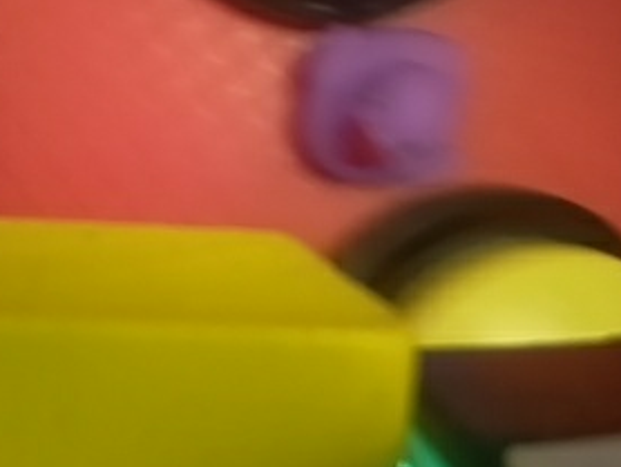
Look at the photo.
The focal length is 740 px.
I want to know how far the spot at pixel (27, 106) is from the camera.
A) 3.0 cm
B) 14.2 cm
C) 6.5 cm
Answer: B) 14.2 cm
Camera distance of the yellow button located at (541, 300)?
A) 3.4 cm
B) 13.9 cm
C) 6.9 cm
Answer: B) 13.9 cm
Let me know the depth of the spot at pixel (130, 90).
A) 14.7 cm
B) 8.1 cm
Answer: A) 14.7 cm
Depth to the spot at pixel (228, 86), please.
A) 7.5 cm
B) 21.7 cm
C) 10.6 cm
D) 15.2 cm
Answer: D) 15.2 cm
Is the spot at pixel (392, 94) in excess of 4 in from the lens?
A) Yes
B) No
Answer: A) Yes
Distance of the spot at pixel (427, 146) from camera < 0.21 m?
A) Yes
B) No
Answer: A) Yes
